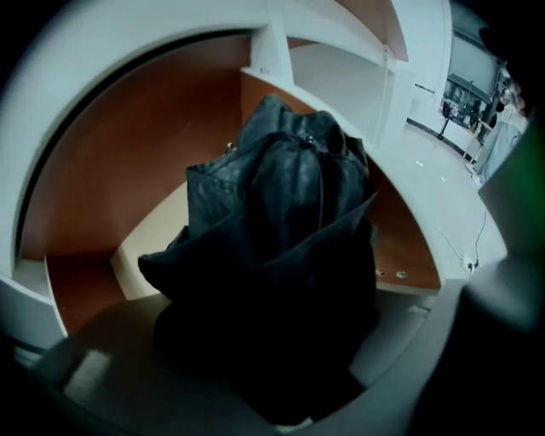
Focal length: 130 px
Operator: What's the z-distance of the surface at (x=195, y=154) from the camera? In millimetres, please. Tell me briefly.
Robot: It's about 142 mm away.
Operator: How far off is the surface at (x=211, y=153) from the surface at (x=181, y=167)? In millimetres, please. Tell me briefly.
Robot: Just about 44 mm.
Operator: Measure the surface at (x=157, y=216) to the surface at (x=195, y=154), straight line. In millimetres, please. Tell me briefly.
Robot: The distance is about 92 mm.
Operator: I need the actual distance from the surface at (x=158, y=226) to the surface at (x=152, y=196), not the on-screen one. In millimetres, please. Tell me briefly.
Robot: I'd say 41 mm.
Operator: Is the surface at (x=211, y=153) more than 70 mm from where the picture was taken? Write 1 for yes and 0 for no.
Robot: 1
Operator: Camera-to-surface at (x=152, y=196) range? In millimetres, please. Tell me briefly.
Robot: 129 mm or so.
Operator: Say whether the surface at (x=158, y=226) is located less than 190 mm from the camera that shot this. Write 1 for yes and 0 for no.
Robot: 1
